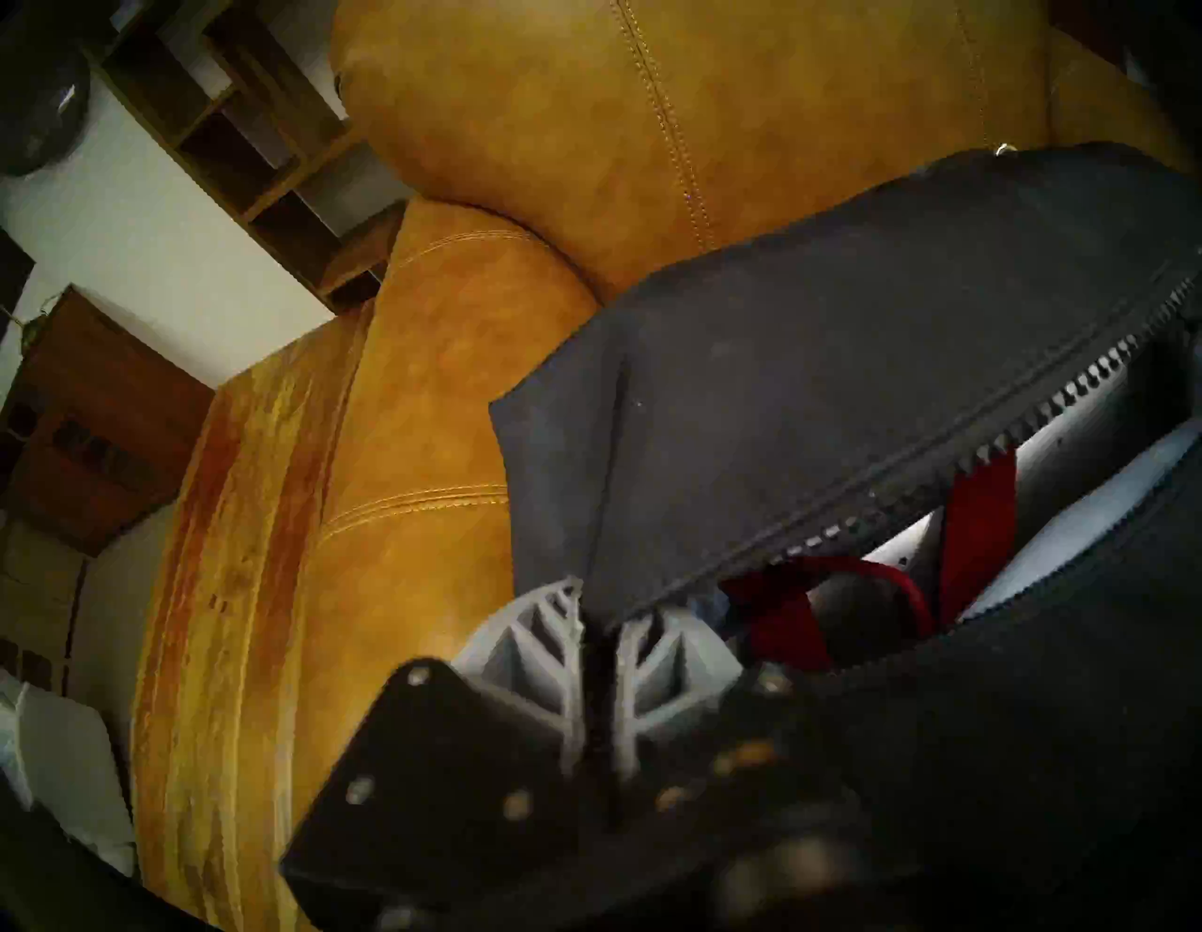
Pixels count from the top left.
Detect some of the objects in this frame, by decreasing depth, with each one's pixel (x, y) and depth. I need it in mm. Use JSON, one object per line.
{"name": "wooden shelf", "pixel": [370, 244], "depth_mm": 1306}
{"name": "wooden shelf", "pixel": [233, 173], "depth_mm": 1018}
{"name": "wooden shelf", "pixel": [298, 169], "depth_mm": 984}
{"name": "brown leather sofa", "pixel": [560, 155], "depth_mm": 367}

